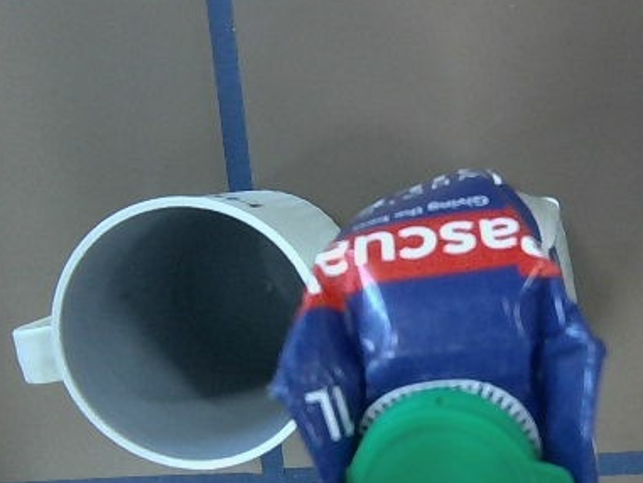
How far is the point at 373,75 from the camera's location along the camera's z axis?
306 mm

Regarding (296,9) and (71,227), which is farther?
(71,227)

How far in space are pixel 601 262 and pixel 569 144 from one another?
0.048m

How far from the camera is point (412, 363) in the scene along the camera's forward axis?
0.444 ft

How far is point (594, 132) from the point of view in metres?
0.292

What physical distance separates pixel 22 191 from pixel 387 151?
0.154 metres

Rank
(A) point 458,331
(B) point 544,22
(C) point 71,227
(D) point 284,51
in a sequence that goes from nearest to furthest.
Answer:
(A) point 458,331, (B) point 544,22, (D) point 284,51, (C) point 71,227

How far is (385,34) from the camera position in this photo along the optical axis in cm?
30.3

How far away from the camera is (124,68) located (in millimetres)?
325

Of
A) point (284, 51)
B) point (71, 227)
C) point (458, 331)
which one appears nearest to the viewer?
point (458, 331)

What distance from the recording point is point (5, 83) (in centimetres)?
33.6

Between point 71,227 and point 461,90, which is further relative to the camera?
point 71,227

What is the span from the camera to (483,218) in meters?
0.146

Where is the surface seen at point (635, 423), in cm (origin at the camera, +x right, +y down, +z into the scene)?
(12.6, 7.3, 30.2)

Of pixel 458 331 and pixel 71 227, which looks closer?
pixel 458 331

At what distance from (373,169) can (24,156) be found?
0.146 m

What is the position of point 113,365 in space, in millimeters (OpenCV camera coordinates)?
(-68, 41, 261)

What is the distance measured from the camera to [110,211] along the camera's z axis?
335 mm

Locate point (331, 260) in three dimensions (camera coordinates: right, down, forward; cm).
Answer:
(0.2, 0.4, 14.6)

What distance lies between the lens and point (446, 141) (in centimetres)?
30.3

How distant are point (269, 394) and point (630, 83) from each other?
0.180 m

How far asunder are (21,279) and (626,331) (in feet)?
0.833

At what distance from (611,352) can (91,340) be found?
19.4 centimetres
